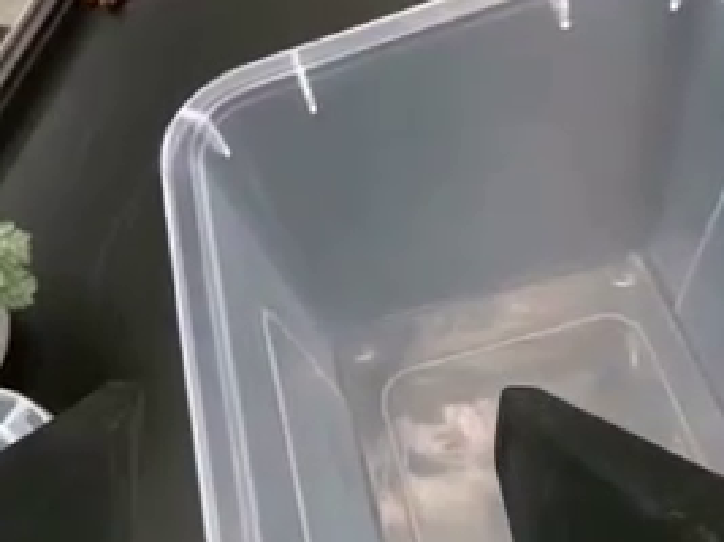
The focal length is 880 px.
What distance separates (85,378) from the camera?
431mm

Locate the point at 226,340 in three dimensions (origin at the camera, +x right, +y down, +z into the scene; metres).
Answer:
(-0.040, 0.020, 0.251)

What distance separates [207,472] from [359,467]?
0.517 ft

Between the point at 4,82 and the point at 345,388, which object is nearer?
the point at 345,388

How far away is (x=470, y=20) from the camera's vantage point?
0.962 feet

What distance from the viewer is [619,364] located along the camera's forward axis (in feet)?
1.24

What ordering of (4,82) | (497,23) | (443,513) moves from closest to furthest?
(497,23) → (443,513) → (4,82)

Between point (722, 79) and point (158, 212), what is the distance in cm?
29.3

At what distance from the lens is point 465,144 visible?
333mm

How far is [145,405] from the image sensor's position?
1.368ft

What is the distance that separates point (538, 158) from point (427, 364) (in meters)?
0.10

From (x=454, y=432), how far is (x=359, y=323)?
64 mm

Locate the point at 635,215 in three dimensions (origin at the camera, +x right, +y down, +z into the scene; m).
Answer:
(0.109, -0.022, 0.375)

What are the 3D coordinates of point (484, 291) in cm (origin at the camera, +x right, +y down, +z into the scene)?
(5.3, 0.9, 40.4)

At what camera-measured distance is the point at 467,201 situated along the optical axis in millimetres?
358

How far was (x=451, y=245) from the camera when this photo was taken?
1.235ft

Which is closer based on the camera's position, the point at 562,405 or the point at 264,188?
the point at 562,405

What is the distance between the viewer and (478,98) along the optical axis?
0.32 metres

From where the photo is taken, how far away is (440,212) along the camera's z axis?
0.36 meters

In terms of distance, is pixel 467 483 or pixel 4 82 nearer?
pixel 467 483

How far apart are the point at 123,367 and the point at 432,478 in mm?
165

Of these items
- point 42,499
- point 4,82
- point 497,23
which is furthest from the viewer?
point 4,82

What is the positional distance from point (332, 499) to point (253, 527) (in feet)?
0.28
